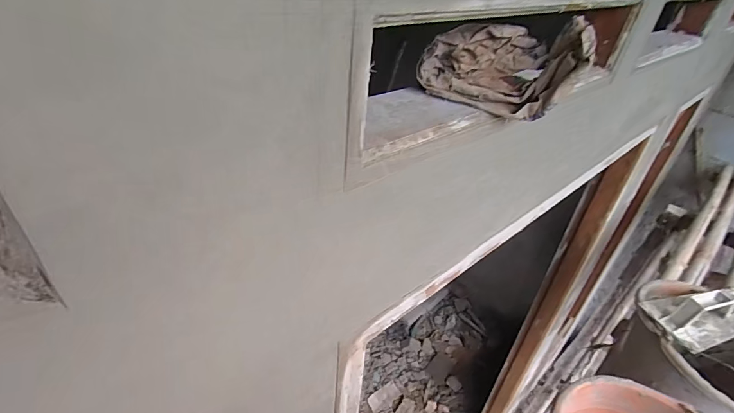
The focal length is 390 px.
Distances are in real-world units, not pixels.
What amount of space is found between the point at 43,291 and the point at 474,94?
1.337 ft

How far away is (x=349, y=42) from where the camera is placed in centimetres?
26.5

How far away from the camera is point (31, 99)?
174mm

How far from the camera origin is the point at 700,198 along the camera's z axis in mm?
1755

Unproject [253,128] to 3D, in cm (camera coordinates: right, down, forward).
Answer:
(-6.8, -4.7, 24.3)

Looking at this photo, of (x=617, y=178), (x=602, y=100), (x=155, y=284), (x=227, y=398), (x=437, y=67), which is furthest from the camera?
(x=617, y=178)

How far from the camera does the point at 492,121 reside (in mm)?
450

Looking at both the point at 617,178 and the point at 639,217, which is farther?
the point at 639,217

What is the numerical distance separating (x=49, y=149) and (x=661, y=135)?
61.07 inches

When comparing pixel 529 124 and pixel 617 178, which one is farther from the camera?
pixel 617 178

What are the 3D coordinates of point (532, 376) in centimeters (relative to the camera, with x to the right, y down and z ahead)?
(99.9, 102.5, 227.8)

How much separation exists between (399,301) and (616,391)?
0.40m

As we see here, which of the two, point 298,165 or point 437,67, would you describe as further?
point 437,67

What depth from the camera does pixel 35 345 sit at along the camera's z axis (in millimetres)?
217

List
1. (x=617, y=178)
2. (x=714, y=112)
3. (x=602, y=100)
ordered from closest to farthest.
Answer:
(x=602, y=100) < (x=617, y=178) < (x=714, y=112)

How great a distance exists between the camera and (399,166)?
14.65 inches

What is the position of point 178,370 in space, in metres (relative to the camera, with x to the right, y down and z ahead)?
(-0.139, 0.122, 0.291)

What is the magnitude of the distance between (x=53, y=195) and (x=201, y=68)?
3.70 inches

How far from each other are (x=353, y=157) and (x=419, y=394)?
249.6 cm

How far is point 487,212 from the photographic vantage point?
57.7cm

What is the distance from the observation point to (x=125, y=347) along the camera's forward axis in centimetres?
24.9

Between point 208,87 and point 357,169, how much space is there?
13.9 centimetres

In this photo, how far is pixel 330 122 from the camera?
11.32 inches
